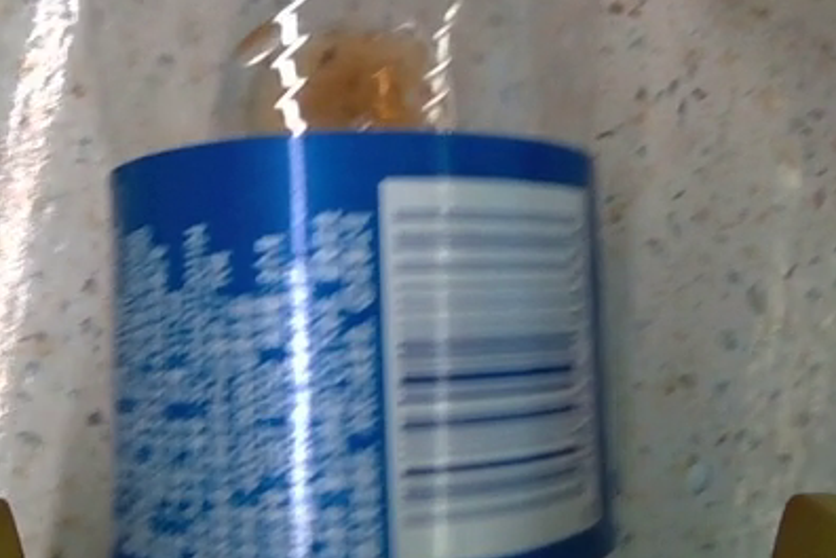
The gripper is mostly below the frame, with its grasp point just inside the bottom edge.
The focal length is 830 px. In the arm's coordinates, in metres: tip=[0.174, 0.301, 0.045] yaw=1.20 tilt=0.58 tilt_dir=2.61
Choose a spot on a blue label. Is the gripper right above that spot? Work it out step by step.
Blue label: at (359, 419)
Where the gripper would land: (395, 539)
Gap right in the picture ≈ -0.005 m
Gap up in the picture ≈ 0.016 m
Picture right, in the arm's axes = (cos(yaw), sin(yaw)) = (cos(1.20), sin(1.20)) = (0.362, 0.932)
Picture up, in the arm's axes = (-sin(yaw), cos(yaw)) = (-0.932, 0.362)
Move = gap right · picture right + gap up · picture up = -0.005 · (0.362, 0.932) + 0.016 · (-0.932, 0.362) = (-0.017, 0.001) m
Goal = tip + move = (0.174, 0.301) + (-0.017, 0.001) = (0.157, 0.302) m
Distance to move = √((-0.017)² + 0.001²) = 0.017 m
Lined up (within 0.02 m)? 0.017 < 0.02, so yes
